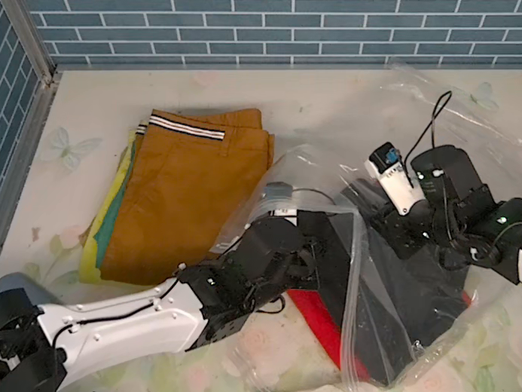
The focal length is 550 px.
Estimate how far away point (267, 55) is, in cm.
125.4
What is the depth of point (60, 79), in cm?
121.8
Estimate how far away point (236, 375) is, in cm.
82.6
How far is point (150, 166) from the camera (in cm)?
92.8
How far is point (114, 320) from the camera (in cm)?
50.9
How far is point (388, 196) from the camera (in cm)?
74.5
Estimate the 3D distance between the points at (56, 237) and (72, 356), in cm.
56.1
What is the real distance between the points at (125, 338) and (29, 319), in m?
0.089
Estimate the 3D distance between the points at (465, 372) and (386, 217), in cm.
30.4
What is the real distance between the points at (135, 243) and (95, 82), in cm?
48.7
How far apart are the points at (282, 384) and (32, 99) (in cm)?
82.0
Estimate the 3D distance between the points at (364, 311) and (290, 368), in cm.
19.5
